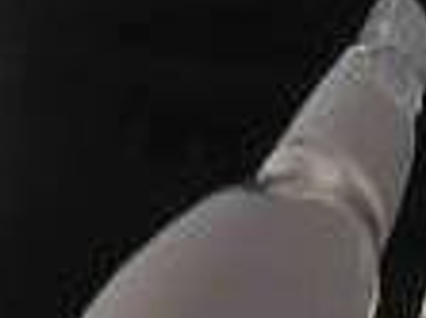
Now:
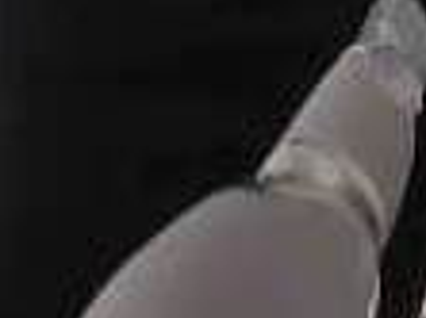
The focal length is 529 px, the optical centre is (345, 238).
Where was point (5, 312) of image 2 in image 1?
[10, 257]
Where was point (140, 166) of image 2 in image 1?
[149, 120]
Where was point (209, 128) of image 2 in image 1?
[219, 86]
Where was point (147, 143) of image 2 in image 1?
[158, 98]
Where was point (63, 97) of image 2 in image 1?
[74, 47]
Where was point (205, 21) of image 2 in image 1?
out of view
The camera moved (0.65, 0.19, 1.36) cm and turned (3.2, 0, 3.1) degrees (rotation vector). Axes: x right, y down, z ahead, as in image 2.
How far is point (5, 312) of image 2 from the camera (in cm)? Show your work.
Same point in image 1: (10, 257)
Lens distortion: too large to triangulate
Depth by eye ≈ 85.3 cm
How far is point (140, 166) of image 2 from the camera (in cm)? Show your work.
Same point in image 1: (149, 120)
Lens distortion: too large to triangulate
Depth by eye ≈ 86.1 cm
